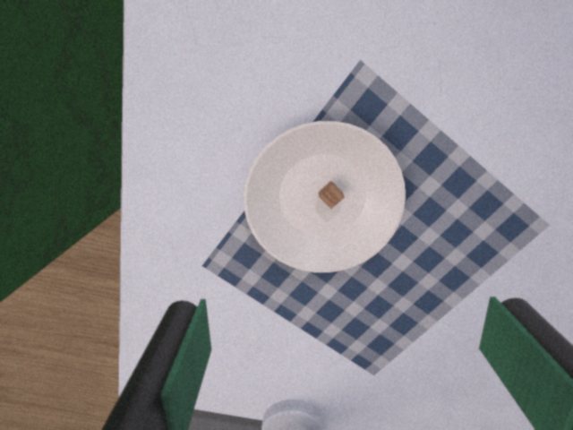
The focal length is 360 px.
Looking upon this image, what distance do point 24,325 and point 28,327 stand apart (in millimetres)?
17

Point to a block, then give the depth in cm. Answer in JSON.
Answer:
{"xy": [330, 194], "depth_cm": 36.5}

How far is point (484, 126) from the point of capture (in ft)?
1.170

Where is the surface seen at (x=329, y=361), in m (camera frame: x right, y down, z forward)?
(0.059, 0.197, 0.479)

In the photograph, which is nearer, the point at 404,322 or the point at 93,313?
the point at 404,322

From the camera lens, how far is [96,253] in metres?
1.437

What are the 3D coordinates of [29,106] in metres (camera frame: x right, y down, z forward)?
(-0.458, -0.194, 0.632)

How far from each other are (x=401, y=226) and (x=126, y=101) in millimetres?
320

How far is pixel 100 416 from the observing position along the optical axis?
5.893 ft

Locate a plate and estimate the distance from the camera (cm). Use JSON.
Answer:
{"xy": [298, 205], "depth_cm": 39.0}

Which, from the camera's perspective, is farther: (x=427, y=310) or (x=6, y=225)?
(x=6, y=225)

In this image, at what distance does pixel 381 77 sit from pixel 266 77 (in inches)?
4.39

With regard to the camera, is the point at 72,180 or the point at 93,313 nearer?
the point at 72,180

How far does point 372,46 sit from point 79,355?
1.860 meters

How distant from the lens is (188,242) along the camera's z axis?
417 mm

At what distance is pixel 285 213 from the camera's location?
1.294ft

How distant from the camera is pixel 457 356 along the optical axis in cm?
46.9

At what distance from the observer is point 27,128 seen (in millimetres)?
638

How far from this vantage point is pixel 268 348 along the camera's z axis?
0.474 metres
